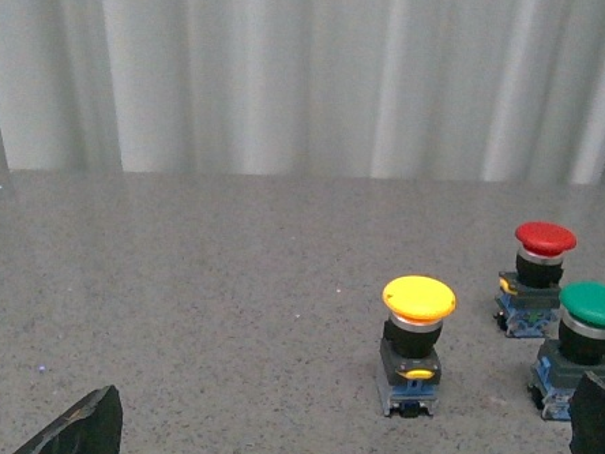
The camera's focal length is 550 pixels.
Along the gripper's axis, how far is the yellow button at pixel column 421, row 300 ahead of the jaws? Around 167 millimetres.
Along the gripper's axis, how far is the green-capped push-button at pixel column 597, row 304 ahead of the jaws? Around 162 millimetres.
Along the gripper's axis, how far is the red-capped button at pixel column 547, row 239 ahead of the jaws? Around 244 millimetres.
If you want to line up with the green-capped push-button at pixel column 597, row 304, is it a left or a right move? Right.
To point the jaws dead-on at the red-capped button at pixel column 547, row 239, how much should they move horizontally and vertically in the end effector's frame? 161 millimetres right, then 82 millimetres down.
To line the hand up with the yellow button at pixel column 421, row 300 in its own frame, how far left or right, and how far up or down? 62 millimetres right, then 81 millimetres down.
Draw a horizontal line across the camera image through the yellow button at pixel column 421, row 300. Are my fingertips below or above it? Below.
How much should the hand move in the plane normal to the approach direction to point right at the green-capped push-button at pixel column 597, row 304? 154 millimetres right, then 81 millimetres down.
